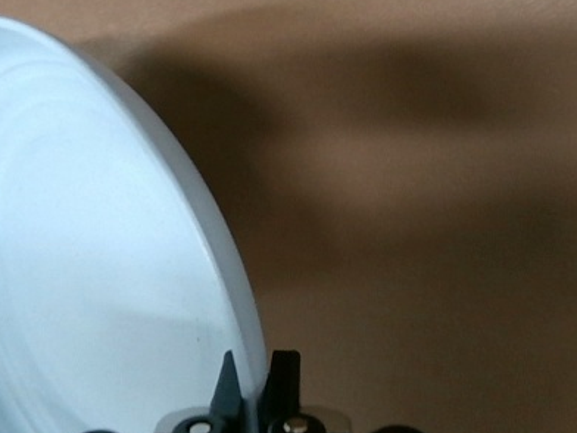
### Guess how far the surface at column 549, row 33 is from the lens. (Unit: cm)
16.1 cm

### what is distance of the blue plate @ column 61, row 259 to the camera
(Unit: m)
0.219 m

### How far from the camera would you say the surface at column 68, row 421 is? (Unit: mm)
238 mm

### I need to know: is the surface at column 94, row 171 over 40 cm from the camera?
no

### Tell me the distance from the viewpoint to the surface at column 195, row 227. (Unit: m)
0.135 m

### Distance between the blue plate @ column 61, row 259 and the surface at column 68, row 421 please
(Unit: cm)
6.9 cm

